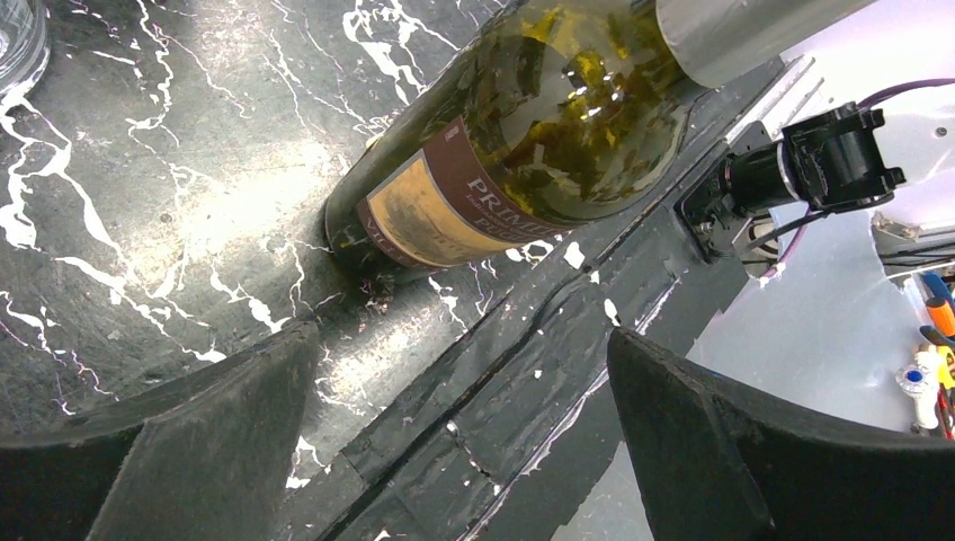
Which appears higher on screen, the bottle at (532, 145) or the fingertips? The bottle at (532, 145).
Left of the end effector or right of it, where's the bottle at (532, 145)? Right.
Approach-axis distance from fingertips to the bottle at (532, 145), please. 29 millimetres.
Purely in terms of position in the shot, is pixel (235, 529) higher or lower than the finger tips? Lower.
